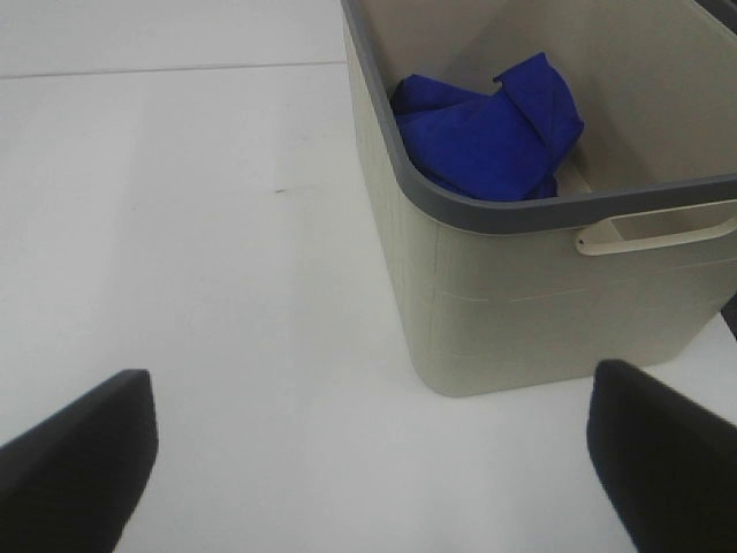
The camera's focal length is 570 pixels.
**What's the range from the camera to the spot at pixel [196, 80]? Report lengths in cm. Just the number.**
71.9

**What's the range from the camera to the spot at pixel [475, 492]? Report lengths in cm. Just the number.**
39.2

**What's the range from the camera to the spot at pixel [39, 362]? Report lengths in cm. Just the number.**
45.8

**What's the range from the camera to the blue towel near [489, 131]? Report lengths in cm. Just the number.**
48.8

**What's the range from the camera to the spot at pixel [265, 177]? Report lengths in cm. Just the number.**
60.1

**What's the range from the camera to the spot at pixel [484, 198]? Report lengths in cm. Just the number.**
44.6

